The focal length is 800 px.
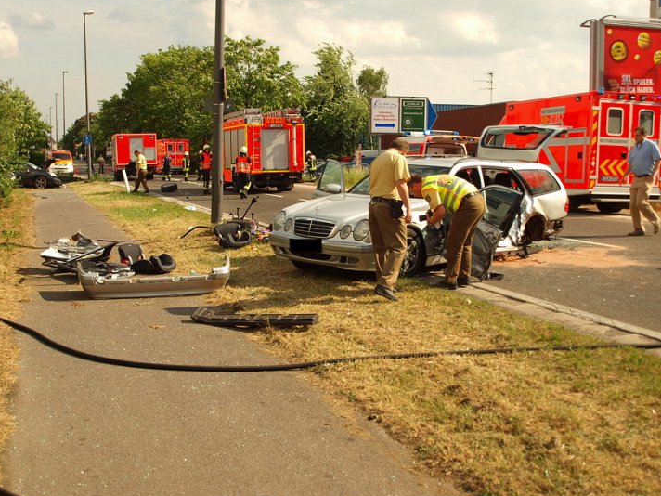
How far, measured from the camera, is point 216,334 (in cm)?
697

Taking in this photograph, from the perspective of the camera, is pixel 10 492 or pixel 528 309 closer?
pixel 10 492

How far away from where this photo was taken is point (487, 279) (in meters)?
9.67

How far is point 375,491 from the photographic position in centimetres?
391

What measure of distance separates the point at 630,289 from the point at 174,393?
19.1 ft

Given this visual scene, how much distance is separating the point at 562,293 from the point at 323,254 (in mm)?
2687

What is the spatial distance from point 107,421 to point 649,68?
28.0 metres

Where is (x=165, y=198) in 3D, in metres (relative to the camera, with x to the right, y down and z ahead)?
(-5.46, -1.64, 26.42)

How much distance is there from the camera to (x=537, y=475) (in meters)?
3.92

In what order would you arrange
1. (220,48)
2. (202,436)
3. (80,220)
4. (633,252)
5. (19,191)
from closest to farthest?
1. (202,436)
2. (633,252)
3. (220,48)
4. (80,220)
5. (19,191)

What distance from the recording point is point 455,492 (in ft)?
12.7

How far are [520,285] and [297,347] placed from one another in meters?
3.93

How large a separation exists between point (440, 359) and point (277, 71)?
5202 centimetres

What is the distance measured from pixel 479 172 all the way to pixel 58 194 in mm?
23978

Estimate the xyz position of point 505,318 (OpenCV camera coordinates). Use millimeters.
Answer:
(1585, 635, 7297)

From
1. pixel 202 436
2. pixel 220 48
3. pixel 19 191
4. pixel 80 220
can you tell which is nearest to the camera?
pixel 202 436

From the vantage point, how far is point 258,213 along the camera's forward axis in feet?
65.6

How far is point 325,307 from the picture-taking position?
309 inches

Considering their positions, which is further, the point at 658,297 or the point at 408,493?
the point at 658,297

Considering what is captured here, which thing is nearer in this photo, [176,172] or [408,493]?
[408,493]

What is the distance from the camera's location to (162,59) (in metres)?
73.3

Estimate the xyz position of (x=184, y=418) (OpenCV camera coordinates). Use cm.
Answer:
(-90, 105, 490)

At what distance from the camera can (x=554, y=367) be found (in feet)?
18.7
